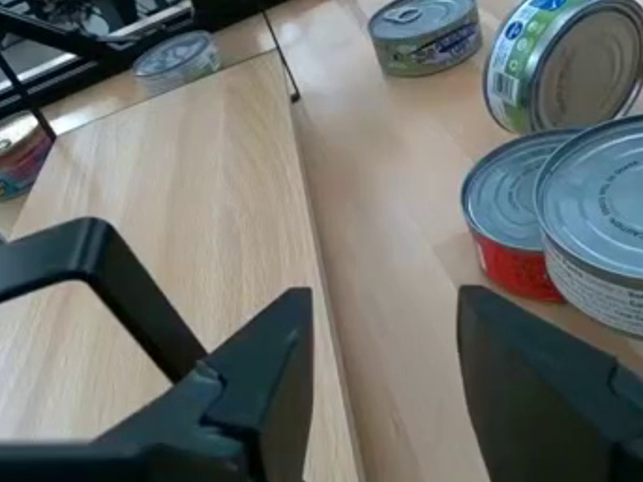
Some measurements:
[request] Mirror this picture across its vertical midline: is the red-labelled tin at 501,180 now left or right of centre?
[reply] left
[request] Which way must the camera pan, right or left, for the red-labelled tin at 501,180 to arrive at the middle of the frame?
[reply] right
